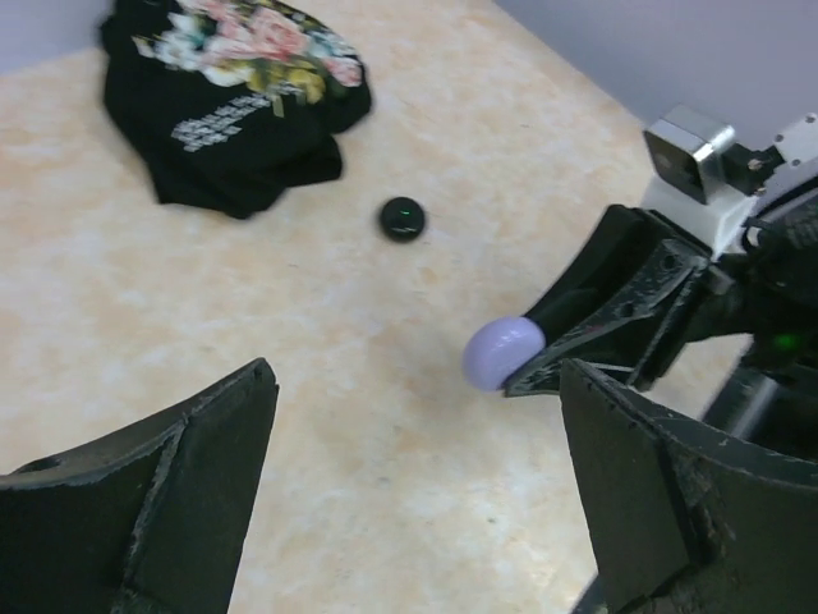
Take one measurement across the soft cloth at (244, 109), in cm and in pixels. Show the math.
Physical size: about 25.2 cm
Endpoints: (106, 109), (370, 109)
Size in pixels = 370 - 106 = 264 px
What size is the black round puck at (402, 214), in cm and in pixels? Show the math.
Physical size: about 4.5 cm
Endpoints: (402, 197), (402, 242)
Size in pixels = 242 - 197 = 45 px
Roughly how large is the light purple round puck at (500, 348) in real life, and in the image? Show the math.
Physical size: about 4.8 cm
Endpoints: (467, 380), (530, 321)
Size in pixels = sqrt((530 - 467)^2 + (380 - 321)^2) = 86 px
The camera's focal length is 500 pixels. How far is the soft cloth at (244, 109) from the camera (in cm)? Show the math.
Depth = focal length * physical size / size in pixels = 500 * 25.2 / 264 = 47.7 cm
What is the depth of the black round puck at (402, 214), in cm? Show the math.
Depth = focal length * physical size / size in pixels = 500 * 4.5 / 45 = 50.0 cm
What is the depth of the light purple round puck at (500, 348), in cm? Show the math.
Depth = focal length * physical size / size in pixels = 500 * 4.8 / 86 = 27.9 cm
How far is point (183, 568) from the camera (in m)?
0.091
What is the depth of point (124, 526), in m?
0.073
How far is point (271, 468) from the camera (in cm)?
37.1
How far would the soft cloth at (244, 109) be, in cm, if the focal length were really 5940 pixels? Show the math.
Depth = focal length * physical size / size in pixels = 5940 * 25.2 / 264 = 567.0 cm
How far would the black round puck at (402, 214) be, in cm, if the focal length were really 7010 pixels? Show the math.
Depth = focal length * physical size / size in pixels = 7010 * 4.5 / 45 = 701.0 cm
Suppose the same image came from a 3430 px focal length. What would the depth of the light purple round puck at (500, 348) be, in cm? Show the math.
Depth = focal length * physical size / size in pixels = 3430 * 4.8 / 86 = 191.4 cm
